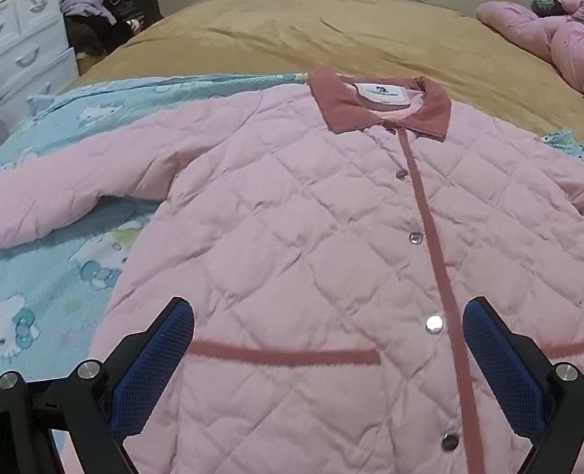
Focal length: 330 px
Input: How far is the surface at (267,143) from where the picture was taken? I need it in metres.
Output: 0.406 metres
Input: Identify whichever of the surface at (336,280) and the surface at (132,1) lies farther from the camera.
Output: the surface at (132,1)
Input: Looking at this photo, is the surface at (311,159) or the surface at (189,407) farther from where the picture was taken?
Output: the surface at (311,159)
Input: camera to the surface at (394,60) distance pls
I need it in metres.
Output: 0.663 metres
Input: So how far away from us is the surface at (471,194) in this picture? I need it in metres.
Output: 0.350 metres
